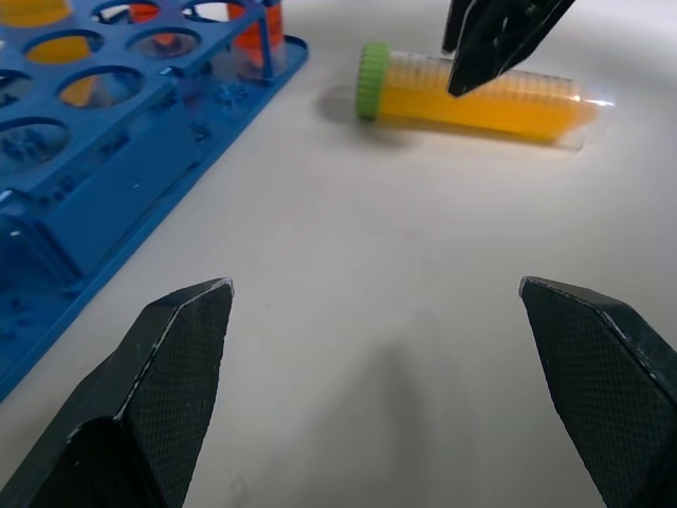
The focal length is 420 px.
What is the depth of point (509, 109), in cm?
19.0
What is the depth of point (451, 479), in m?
0.106
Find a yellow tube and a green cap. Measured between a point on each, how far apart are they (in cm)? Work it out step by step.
Yellow tube: at (400, 85), depth ≈ 19.1 cm
Green cap: at (374, 60), depth ≈ 18.8 cm
Gap in the image plane ≈ 1.6 cm
Depth gap = 19.1 − 18.8 = 0.3 cm
Distance = √(gap in the image plane² + depth gap²) = √(1.6² + 0.3²) = 1.6 cm
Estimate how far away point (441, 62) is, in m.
0.193
